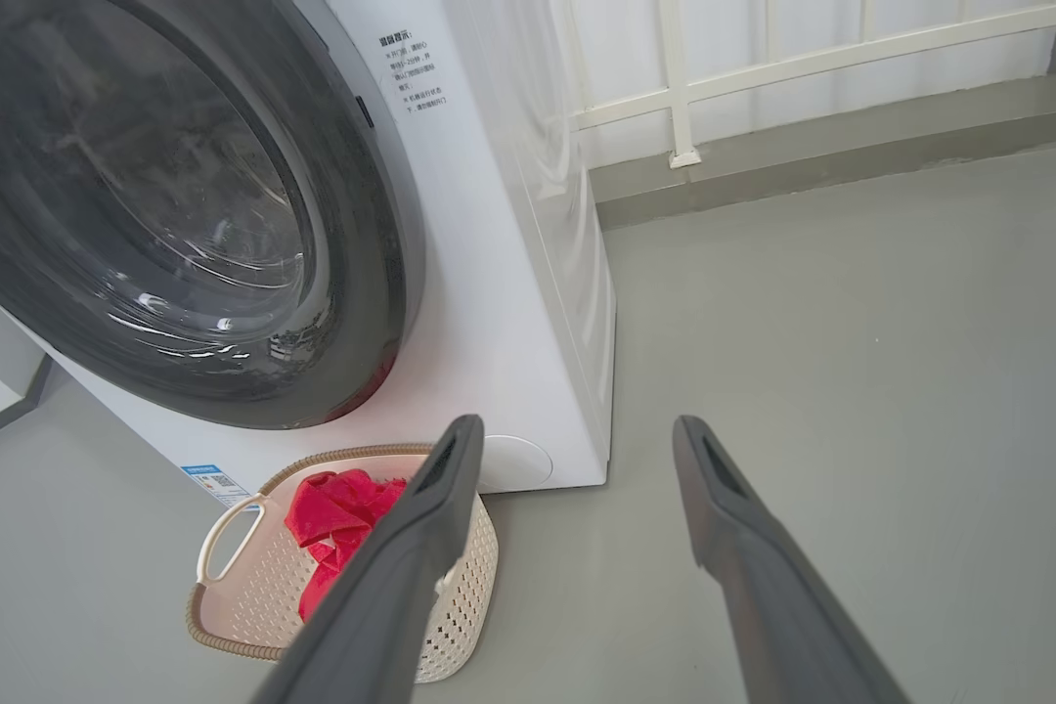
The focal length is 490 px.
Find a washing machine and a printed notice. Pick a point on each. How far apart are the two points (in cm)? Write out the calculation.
Washing machine: pixel (265, 201), depth ≈ 42.8 cm
Printed notice: pixel (409, 57), depth ≈ 30.8 cm
Gap across the image ≈ 17.3 cm
Depth gap = 42.8 − 30.8 = 12.0 cm
Total distance = √(gap across the image² + depth gap²) = √(17.3² + 12.0²) = 21.1 cm
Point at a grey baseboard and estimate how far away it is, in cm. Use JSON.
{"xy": [26, 404], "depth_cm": 134.3}
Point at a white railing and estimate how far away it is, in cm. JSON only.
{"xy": [678, 94], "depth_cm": 110.5}
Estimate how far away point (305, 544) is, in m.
0.46
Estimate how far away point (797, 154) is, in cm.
106.3
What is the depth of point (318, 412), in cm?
50.1
